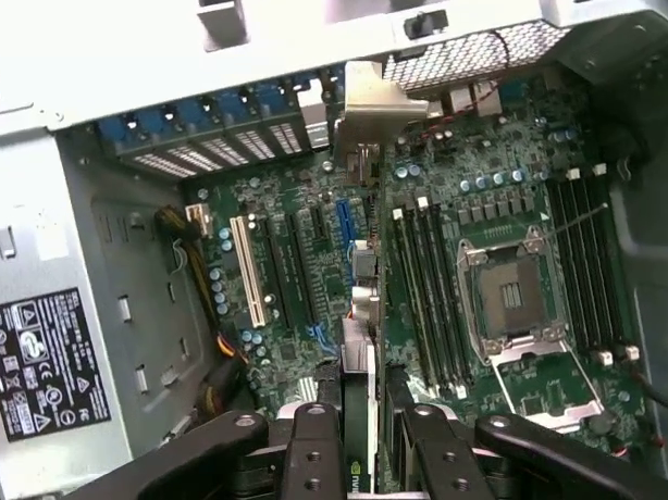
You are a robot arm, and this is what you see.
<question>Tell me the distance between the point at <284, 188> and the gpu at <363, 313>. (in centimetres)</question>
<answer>20.1 centimetres.</answer>
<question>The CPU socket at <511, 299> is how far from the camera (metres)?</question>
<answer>0.331 metres.</answer>
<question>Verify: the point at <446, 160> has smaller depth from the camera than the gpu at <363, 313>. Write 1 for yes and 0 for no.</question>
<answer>0</answer>
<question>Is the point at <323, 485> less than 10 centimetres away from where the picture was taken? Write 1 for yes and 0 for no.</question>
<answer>1</answer>
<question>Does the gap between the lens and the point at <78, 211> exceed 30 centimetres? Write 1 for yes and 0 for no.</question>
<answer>0</answer>
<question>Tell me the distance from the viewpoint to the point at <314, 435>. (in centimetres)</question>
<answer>9.4 centimetres.</answer>
